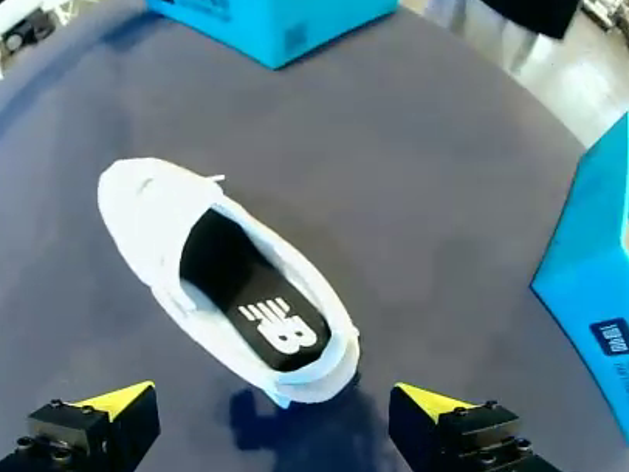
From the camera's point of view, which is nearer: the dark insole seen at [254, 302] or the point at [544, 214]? the dark insole seen at [254, 302]
